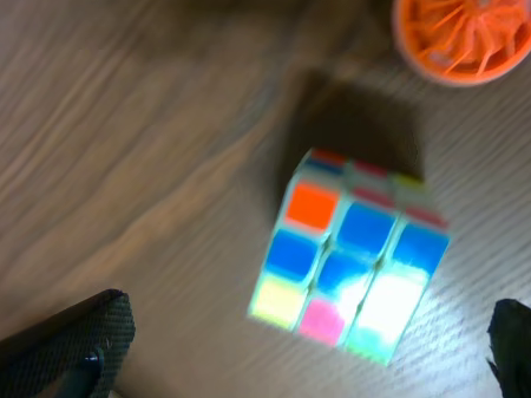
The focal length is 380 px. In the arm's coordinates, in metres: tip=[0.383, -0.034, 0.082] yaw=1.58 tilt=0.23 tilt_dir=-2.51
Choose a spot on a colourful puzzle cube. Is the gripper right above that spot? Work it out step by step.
Colourful puzzle cube: at (360, 237)
Spot straight below the gripper: (323, 260)
Gap right in the image ~ 0.013 m
Gap up in the image ~ 0.010 m
Image right, in the arm's axes = (cos(yaw), sin(yaw)) = (cos(1.58), sin(1.58)) = (-0.009, 1.000)
Image up, in the arm's axes = (-sin(yaw), cos(yaw)) = (-1.000, -0.009)
Move = gap right * image right + gap up * image up = 0.013 * (-0.009, 1.000) + 0.010 * (-1.000, -0.009) = (-0.010, 0.013) m
Target = tip + move = (0.383, -0.034) + (-0.010, 0.013) = (0.373, -0.021) m
Length of the move = sqrt((-0.010)**2 + 0.013**2) = 0.016 m
Lined up (within 0.02 m)? 0.016 < 0.02, so yes
